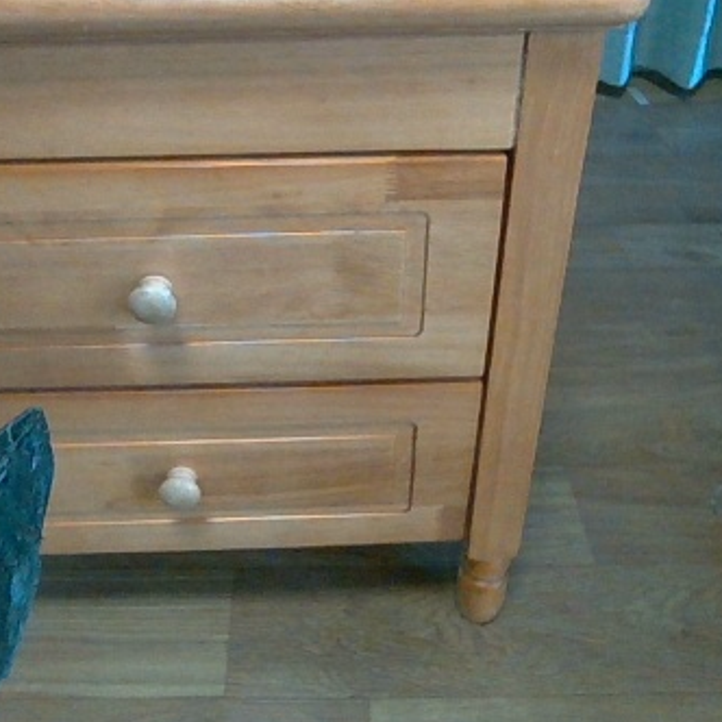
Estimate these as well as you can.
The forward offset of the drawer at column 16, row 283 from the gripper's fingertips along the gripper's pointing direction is 31.3 cm.
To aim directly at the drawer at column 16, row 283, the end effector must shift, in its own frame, down.
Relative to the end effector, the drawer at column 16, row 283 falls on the left.
